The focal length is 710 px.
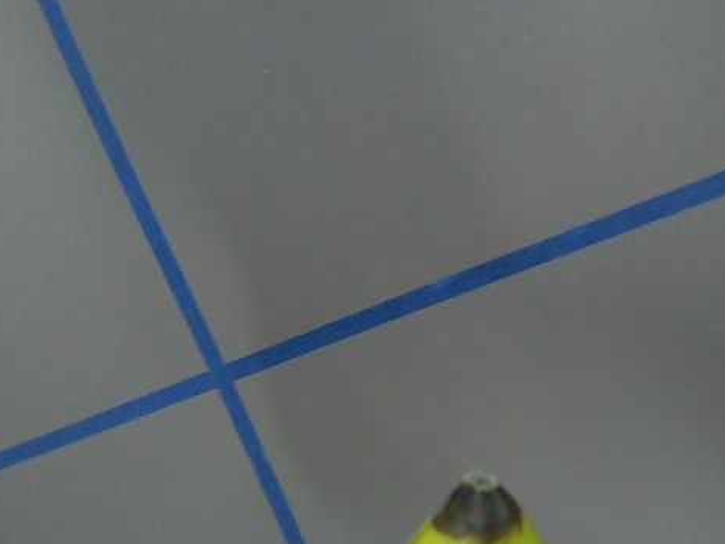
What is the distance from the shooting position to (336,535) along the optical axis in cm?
36.6

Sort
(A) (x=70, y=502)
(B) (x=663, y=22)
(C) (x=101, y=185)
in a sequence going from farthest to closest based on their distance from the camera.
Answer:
(A) (x=70, y=502) > (C) (x=101, y=185) > (B) (x=663, y=22)

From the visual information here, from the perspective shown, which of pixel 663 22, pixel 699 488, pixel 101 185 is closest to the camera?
pixel 663 22

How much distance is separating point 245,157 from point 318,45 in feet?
0.21

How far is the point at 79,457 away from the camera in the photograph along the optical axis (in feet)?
1.32

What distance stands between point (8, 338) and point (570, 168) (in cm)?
31.1

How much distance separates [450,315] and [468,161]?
0.235ft

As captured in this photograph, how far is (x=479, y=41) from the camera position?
313 mm

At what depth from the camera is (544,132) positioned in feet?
1.02

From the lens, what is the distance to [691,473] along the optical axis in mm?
314

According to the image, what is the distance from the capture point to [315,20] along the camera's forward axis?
33.1 centimetres

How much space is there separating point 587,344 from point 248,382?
0.17 m

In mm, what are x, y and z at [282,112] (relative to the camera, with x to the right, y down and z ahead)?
(-38, -75, 342)

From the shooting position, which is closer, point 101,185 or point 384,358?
point 384,358

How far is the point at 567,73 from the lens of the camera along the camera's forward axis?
12.00 inches

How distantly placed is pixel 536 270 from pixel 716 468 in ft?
0.39

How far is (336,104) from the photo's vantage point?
0.33 metres

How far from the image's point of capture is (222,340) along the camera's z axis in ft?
1.21

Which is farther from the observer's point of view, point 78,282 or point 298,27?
point 78,282

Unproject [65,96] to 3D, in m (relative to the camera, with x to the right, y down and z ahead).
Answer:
(-0.150, -0.089, 0.371)

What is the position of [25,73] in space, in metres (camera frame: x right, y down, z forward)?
(-0.172, -0.101, 0.375)

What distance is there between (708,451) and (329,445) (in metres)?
0.18

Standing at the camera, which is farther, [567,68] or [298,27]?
[298,27]
